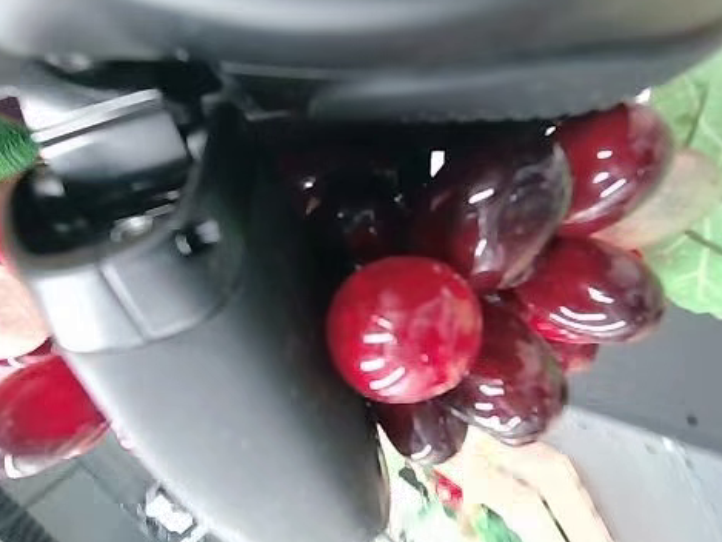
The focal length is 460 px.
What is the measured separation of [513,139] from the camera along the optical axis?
0.075 metres

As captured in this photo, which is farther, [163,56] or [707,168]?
[707,168]

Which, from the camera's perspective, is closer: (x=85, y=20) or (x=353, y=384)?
(x=85, y=20)

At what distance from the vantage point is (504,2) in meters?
0.044

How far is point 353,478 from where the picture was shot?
7.8 centimetres

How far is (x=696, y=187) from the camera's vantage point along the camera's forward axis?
4.36 inches

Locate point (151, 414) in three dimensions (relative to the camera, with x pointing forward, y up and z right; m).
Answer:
(0.058, -0.019, -0.027)

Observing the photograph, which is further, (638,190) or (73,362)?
(638,190)

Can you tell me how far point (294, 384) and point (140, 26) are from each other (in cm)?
4.5

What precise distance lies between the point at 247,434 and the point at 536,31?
0.059 meters

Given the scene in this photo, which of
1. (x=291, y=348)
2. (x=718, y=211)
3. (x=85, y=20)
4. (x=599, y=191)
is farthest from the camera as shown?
(x=718, y=211)

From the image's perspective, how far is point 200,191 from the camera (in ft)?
0.168

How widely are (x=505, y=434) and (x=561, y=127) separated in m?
0.059

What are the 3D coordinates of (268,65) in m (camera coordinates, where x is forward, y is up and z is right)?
(0.050, 0.022, -0.010)

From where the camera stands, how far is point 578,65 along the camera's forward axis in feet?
0.170

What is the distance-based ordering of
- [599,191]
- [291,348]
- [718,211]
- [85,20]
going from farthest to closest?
[718,211]
[599,191]
[291,348]
[85,20]

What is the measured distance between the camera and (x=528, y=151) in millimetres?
74

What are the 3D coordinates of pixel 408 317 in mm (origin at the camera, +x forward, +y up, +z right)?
(67, -7, 7)

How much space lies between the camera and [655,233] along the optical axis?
114 mm

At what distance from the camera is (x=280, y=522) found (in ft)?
0.239

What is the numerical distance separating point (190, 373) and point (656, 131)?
0.288ft

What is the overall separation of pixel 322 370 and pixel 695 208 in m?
0.098

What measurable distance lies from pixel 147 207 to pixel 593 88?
0.179 ft
